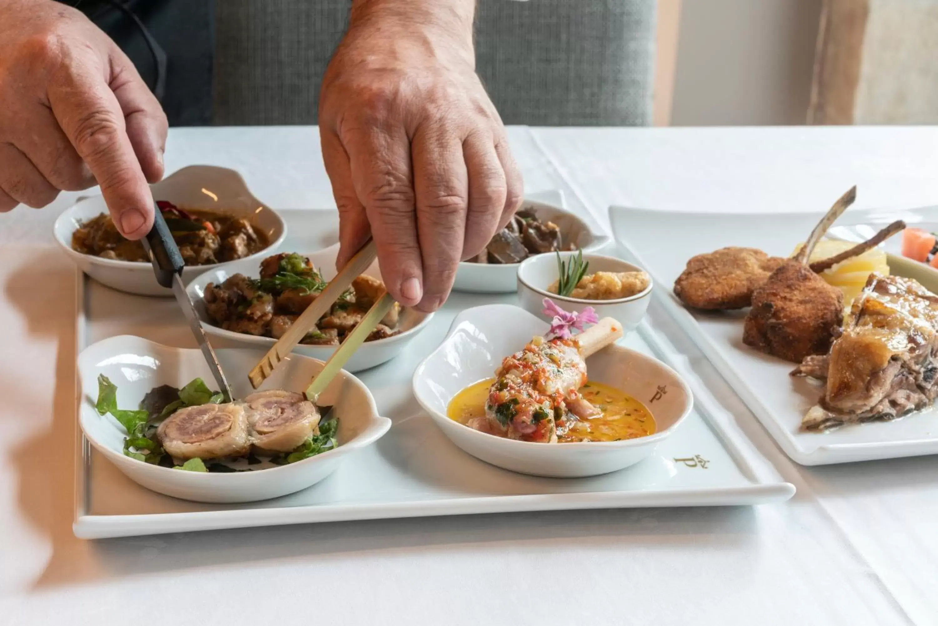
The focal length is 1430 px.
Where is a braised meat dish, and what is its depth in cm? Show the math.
Pixel: (186, 233)
Edges: (71, 238), (264, 236)
Apparent span = sqrt((264 - 71)**2 + (238 - 236)**2) = 193 px
Real span ~ 12.9 cm
Distance = focal length * real span / apparent span = 1430 * 12.9 / 193 = 95.6 cm
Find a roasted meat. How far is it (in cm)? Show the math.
Pixel: (292, 301)
Edges: (205, 294), (399, 310)
Apparent span = sqrt((399 - 205)**2 + (310 - 294)**2) = 195 px
Real span ~ 11.5 cm
Distance = focal length * real span / apparent span = 1430 * 11.5 / 195 = 84.3 cm
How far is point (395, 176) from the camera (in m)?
0.73
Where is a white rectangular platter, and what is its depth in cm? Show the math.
Pixel: (405, 446)
Edges: (79, 435), (794, 491)
Apparent span = sqrt((794 - 79)**2 + (491 - 435)**2) = 717 px
Real span ~ 35.8 cm
Distance = focal length * real span / apparent span = 1430 * 35.8 / 717 = 71.4 cm
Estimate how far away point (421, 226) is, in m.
0.73
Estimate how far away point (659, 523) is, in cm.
69.5
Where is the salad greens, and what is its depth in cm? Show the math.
Pixel: (183, 399)
Edges: (95, 408), (337, 446)
Apparent span = sqrt((337 - 95)**2 + (446 - 408)**2) = 245 px
Real span ~ 12.5 cm
Distance = focal length * real span / apparent span = 1430 * 12.5 / 245 = 73.0 cm
